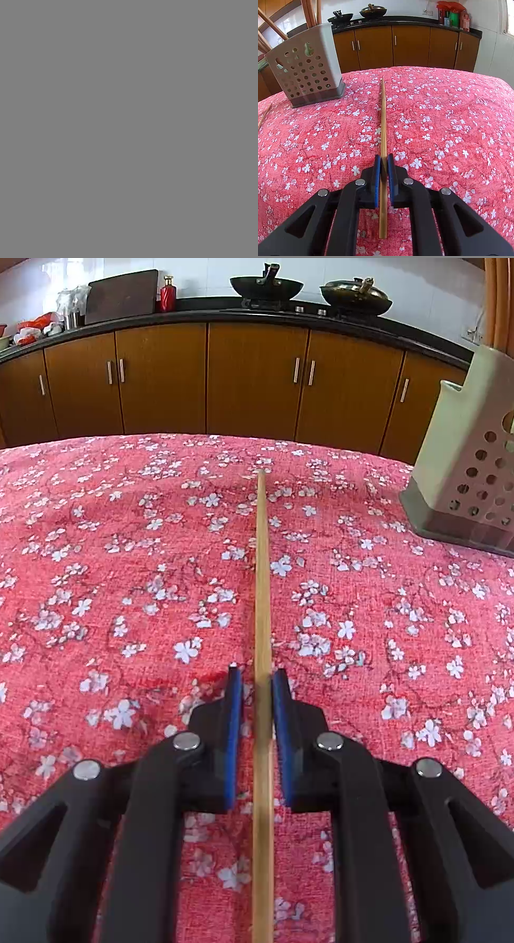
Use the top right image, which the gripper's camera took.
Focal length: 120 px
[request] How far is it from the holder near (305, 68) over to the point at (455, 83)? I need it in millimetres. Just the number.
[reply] 314
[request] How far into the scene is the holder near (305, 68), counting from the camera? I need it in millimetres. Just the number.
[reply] 156
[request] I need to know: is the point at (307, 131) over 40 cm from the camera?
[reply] no
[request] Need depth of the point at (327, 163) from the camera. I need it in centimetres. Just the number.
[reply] 12.9
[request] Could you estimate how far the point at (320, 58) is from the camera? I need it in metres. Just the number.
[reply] 0.149
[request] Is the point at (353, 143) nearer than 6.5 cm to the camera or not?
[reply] no
